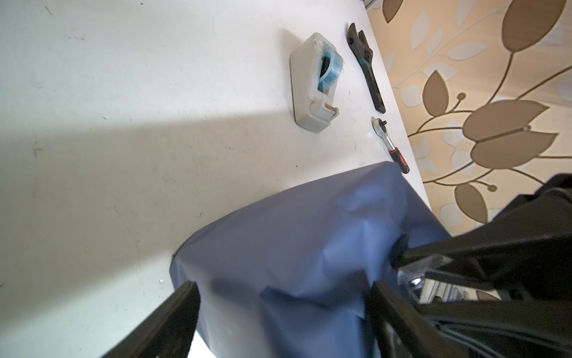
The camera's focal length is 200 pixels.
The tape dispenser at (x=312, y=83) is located 24 centimeters from the end effector's fingertips.
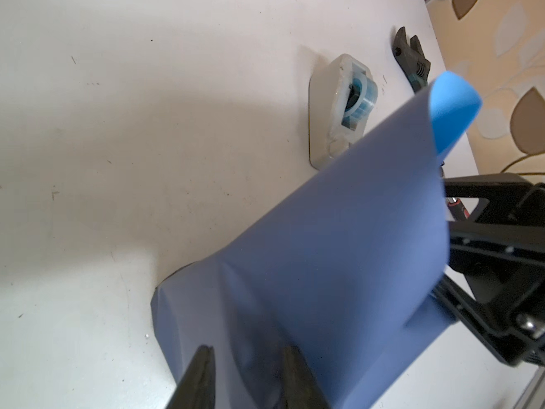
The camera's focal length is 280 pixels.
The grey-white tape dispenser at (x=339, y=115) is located 27 centimeters from the end effector's fingertips.
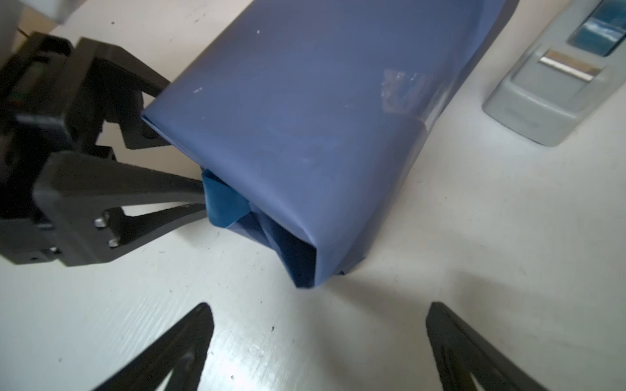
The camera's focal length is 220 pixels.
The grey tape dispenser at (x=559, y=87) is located 17 centimeters from the end effector's fingertips.
